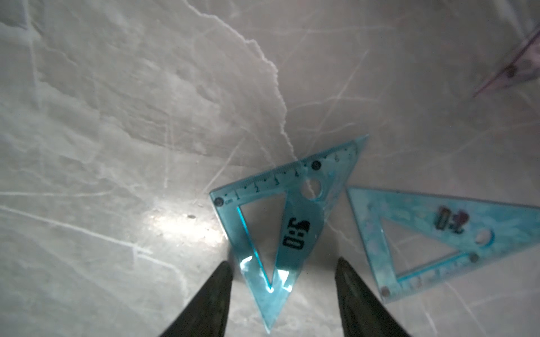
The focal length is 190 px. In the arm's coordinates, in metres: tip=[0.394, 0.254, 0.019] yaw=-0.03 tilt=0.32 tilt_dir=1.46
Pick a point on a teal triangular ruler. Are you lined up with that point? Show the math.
Teal triangular ruler: at (329, 166)
Where the gripper would land: (279, 266)
Gap right in the picture ≈ 0.023 m
Gap up in the picture ≈ 0.050 m
Picture right, in the arm's axes = (cos(yaw), sin(yaw)) = (cos(-0.03), sin(-0.03)) = (1.000, -0.030)
Picture up, in the arm's axes = (-sin(yaw), cos(yaw)) = (0.030, 1.000)
Move = gap right * picture right + gap up * picture up = 0.023 * (1.000, -0.030) + 0.050 * (0.030, 1.000) = (0.025, 0.049) m
Goal = tip + move = (0.394, 0.254) + (0.025, 0.049) = (0.419, 0.303) m
Distance to move = sqrt(0.025^2 + 0.049^2) = 0.055 m
Lined up (within 0.02 m)? 0.055 >= 0.02, so no
